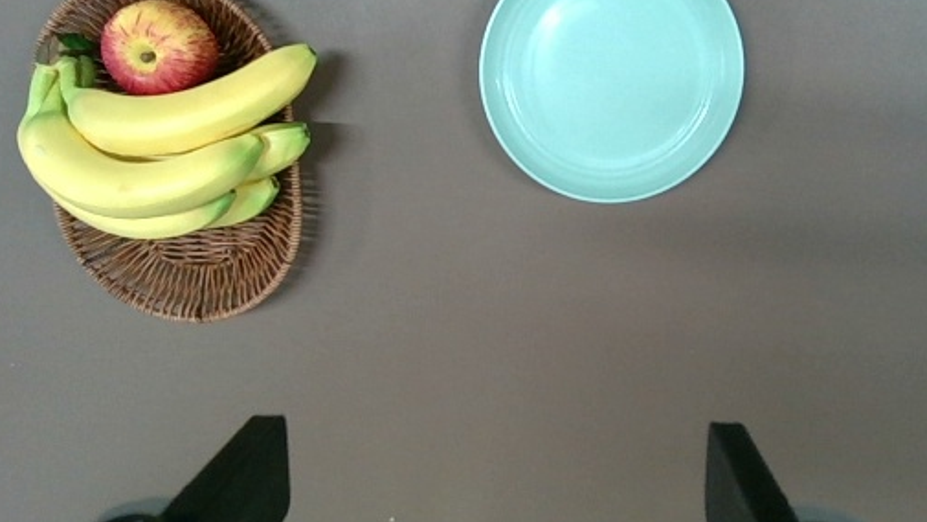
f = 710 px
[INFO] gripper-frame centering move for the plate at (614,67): 64 mm to the right; 126 mm up.
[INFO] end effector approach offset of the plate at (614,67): 404 mm.
